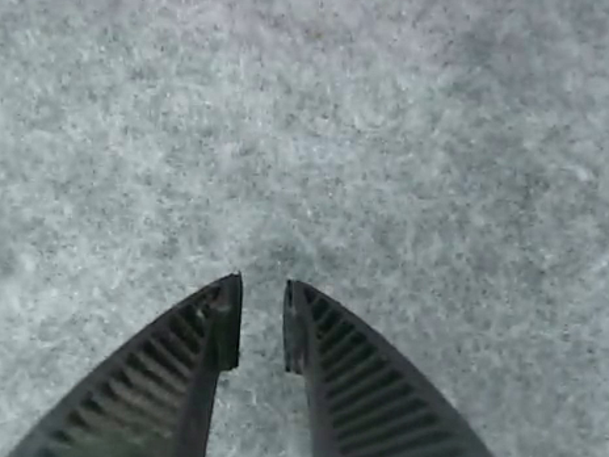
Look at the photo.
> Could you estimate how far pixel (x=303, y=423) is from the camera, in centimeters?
about 14.2 cm
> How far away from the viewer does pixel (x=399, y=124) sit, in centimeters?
about 15.0 cm
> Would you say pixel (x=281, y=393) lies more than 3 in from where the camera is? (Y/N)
Y
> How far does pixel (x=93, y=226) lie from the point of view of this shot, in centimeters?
about 14.5 cm
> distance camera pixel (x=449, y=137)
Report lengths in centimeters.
about 15.0 cm
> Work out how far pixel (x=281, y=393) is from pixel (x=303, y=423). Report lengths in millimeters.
about 9 mm
